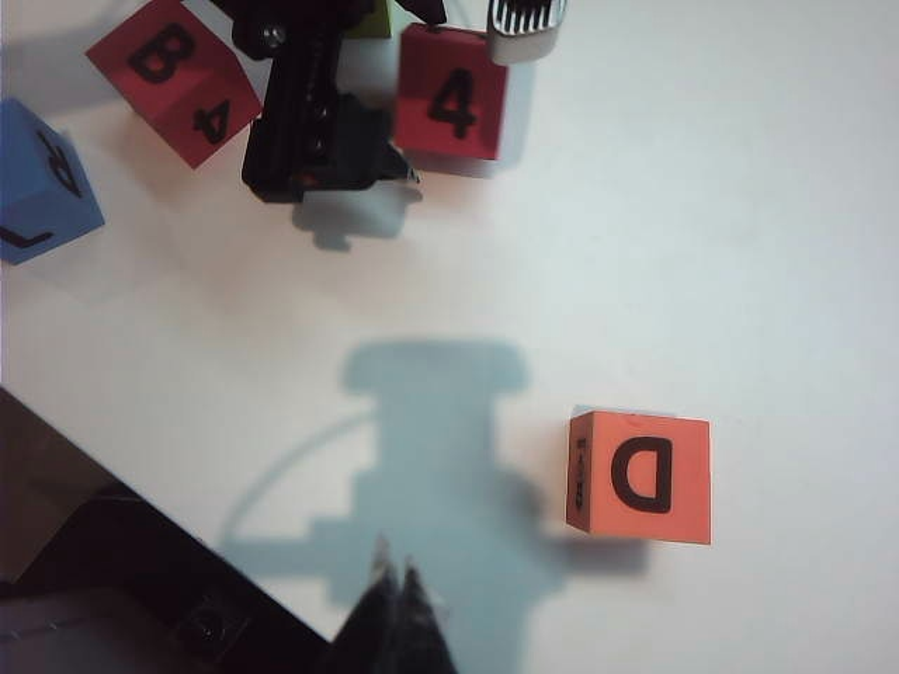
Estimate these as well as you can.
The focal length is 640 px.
- Does a tool sliding straight from the lime-green block at (375, 24) to the red block at (179, 76) move toward the image's left edge?
- Yes.
- With the camera held level facing north, which way from centre lies the orange block at (638, 466), east or west?
- East.
- Someone named the side of the lime-green block at (375, 24) that the red block at (179, 76) is on and got it wrong. Which side did they name, left or right?
- Right.
- Would someone who claims the orange block at (638, 466) lies left of the image centre be mistaken?
- Yes.
